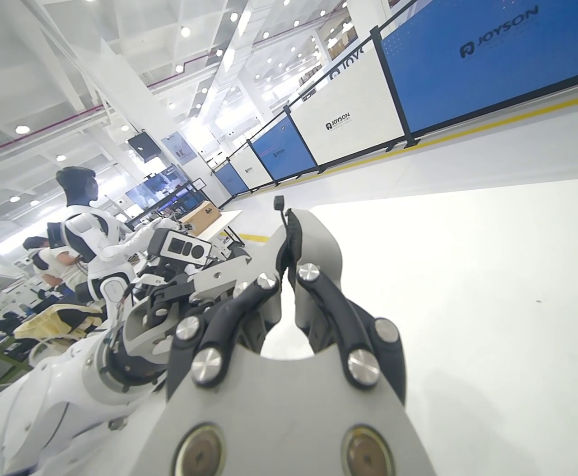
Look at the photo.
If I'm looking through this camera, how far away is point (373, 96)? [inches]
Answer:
From the lens, point (373, 96) is about 82.9 inches away.
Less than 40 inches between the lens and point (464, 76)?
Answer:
nope
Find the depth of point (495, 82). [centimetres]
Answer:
From the viewpoint of this photo, point (495, 82) is 156.0 centimetres away.
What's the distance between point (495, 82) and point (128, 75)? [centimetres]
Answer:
The segment joining point (495, 82) and point (128, 75) has a length of 588.6 centimetres.
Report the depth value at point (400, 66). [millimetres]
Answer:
The distance from the camera to point (400, 66) is 1816 millimetres.
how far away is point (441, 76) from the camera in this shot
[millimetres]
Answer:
From the lens, point (441, 76) is about 1708 millimetres away.
